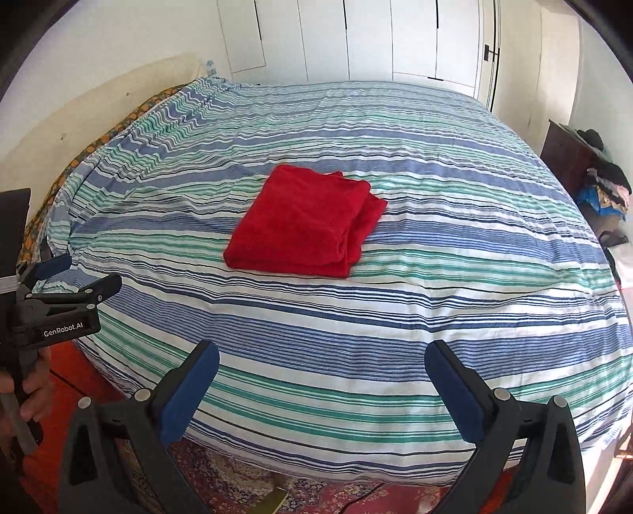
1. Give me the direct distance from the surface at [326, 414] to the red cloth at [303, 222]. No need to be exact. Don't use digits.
Twenty-five centimetres.
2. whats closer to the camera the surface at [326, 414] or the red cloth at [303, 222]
The surface at [326, 414].
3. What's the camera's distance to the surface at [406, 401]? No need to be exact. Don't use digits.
Twenty centimetres.
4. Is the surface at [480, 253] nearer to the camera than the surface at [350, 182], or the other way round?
The surface at [480, 253].
